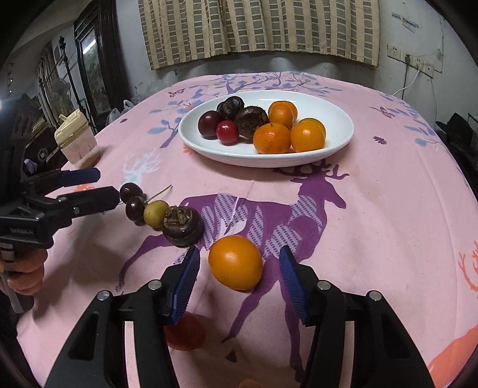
> Suppose the image is mirrored across its vertical midline. Is the white plate at pixel column 339, row 126 then right or left of centre?
left
> A card covers exactly one half of the image, left or right. Which half must it be if the part of the white plate at pixel column 339, row 126 is hidden?
right
> Compared with the red fruit at pixel column 226, row 131, does the orange at pixel column 234, row 259 need the focus ring turned more toward minimum focus?
yes
> Which of the orange at pixel column 234, row 259 or the dark rough-topped round fruit at pixel column 251, row 117 would a ball rolled straight from the camera at constant speed take longer to hit, if aimed at each in turn?
the dark rough-topped round fruit
> If the robot must leave behind whichever item appears nearer the bottom of the photo, which of the orange at pixel column 234, row 259 or the red fruit at pixel column 226, row 131 does it take?
the red fruit
